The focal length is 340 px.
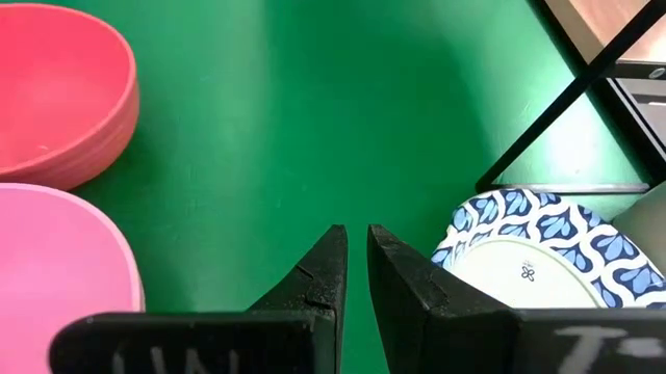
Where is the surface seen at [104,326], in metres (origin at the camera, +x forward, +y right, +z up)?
(0.033, -0.022, -0.014)

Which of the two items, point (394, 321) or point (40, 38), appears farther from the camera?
point (40, 38)

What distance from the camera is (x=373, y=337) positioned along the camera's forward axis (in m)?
0.23

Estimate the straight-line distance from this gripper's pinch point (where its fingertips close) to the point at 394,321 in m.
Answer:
0.03

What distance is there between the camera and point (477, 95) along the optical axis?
37.6cm

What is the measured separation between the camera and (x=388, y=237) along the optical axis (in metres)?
0.10

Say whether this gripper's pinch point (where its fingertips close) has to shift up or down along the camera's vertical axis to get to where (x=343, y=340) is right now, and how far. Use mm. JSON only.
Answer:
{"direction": "down", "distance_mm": 85}

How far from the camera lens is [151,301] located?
22.2 cm

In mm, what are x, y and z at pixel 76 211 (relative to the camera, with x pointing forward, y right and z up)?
(176, -134, -13)

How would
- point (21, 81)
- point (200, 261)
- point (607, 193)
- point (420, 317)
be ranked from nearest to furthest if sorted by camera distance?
1. point (420, 317)
2. point (200, 261)
3. point (21, 81)
4. point (607, 193)

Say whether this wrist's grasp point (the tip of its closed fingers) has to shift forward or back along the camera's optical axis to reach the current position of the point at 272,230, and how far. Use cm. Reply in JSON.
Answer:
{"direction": "forward", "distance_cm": 15.1}

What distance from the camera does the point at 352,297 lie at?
0.24m

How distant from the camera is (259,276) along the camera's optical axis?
241 mm

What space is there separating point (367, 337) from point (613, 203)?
276 millimetres

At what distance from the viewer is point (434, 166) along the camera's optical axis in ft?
1.03

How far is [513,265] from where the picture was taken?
0.27 m

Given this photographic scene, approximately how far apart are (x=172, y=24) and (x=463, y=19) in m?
0.37

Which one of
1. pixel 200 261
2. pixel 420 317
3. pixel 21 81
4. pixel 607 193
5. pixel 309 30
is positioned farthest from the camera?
pixel 309 30

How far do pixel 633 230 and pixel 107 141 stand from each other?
1.329 feet

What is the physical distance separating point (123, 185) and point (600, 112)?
501mm

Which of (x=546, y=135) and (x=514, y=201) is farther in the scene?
(x=546, y=135)

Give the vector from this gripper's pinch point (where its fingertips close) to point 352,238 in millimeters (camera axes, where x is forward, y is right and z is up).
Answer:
(156, 6, -22)

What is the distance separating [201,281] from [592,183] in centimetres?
36.8

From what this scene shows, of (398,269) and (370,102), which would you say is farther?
(370,102)

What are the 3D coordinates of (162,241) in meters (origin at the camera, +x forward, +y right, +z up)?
(0.244, -0.122, -0.040)

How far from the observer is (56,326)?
7.85 inches

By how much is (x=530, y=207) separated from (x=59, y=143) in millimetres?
371
